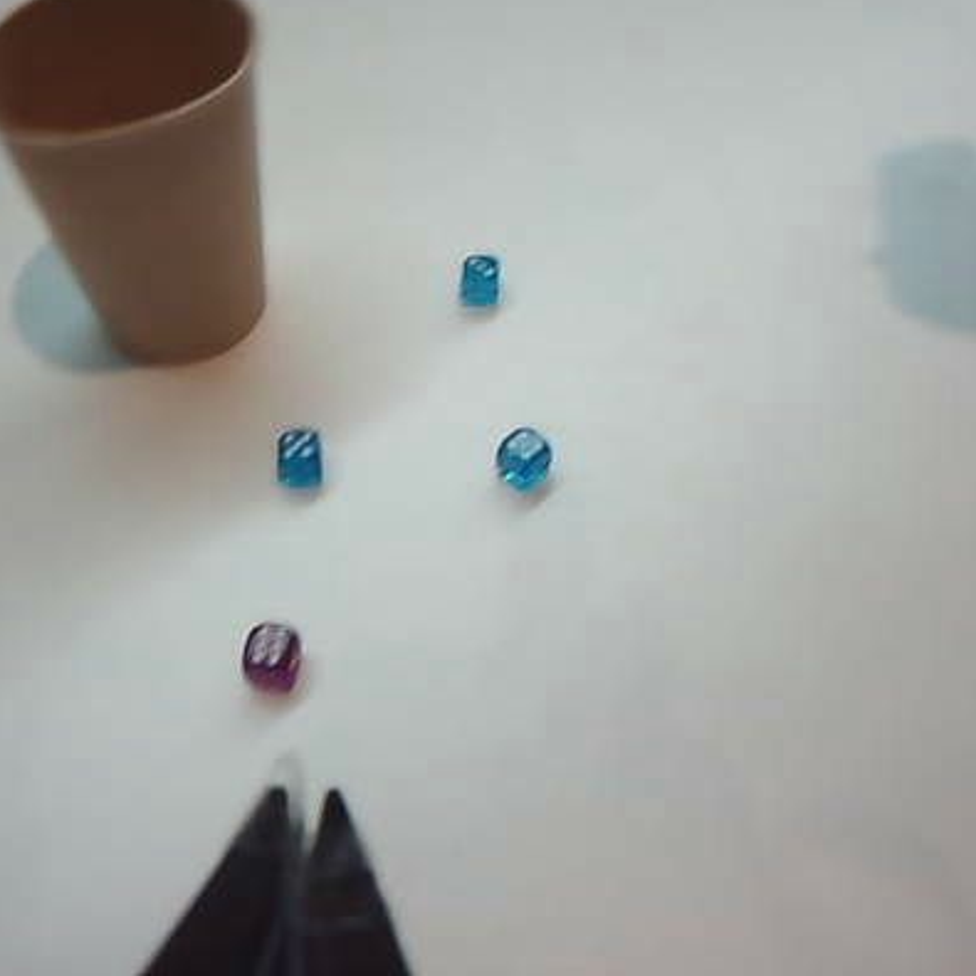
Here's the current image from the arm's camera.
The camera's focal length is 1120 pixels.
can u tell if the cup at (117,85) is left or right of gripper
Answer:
left
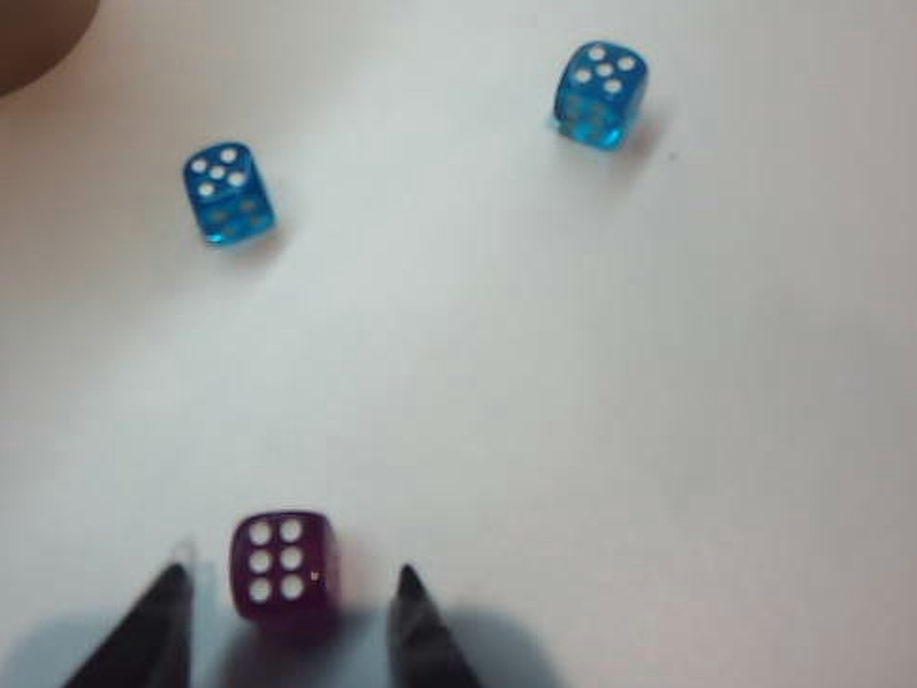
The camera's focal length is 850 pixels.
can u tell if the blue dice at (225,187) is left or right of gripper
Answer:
left
